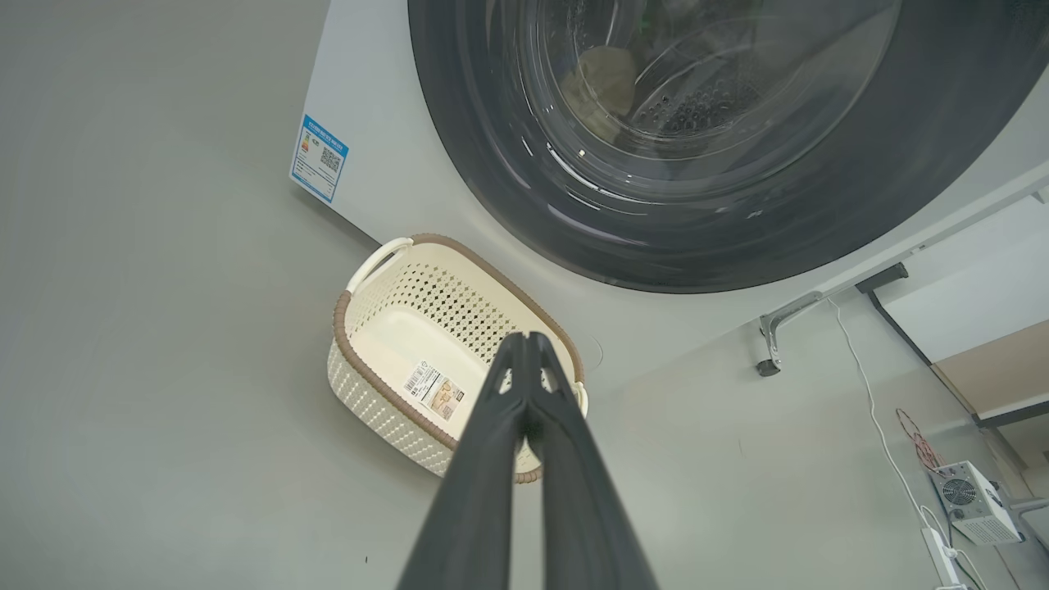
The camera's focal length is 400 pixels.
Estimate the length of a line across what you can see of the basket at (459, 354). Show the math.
Physical span ≈ 25.1 cm
Edge pixels: (387, 442), (517, 286)
Apparent span = √((517 - 387)² + (442 - 286)²) = 203 px
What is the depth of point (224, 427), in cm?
41.0
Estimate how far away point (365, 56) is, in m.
0.431
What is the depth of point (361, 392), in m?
0.408
